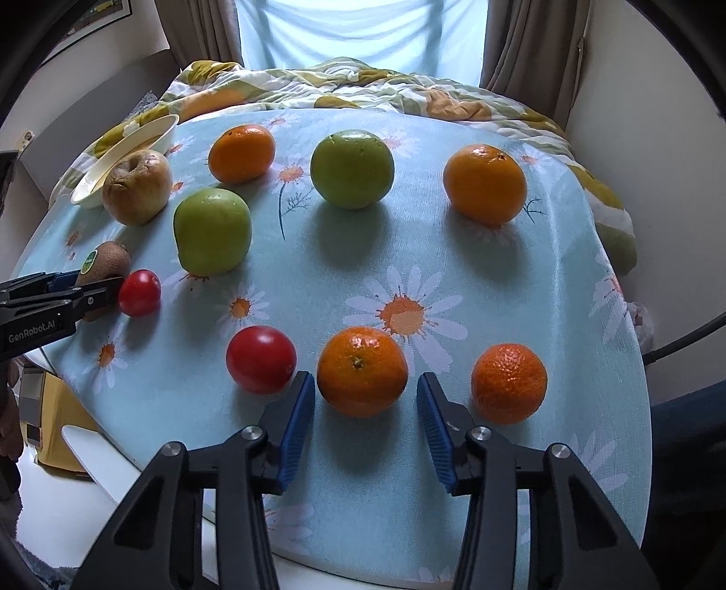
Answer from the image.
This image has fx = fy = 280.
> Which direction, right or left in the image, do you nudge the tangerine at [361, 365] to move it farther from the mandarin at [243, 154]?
Right.
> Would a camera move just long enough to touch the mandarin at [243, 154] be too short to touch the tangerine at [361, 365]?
No.
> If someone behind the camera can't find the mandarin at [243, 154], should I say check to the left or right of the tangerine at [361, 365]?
Left.
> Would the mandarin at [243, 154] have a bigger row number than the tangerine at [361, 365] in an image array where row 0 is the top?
No.
